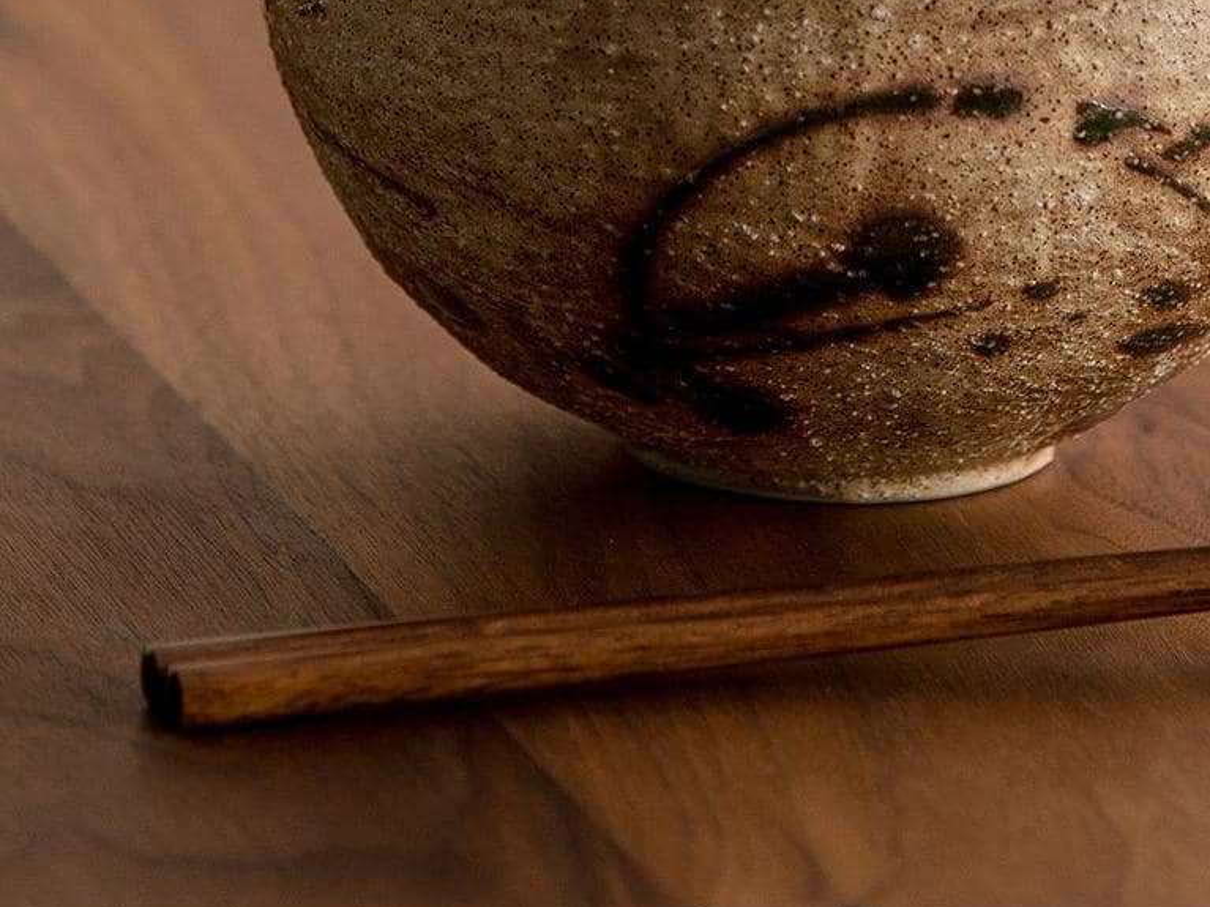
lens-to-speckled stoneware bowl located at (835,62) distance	0.562 metres
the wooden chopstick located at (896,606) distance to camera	0.572 metres
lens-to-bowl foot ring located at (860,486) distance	0.617 metres
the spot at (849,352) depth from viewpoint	0.581 metres
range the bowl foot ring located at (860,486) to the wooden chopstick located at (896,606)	0.047 metres
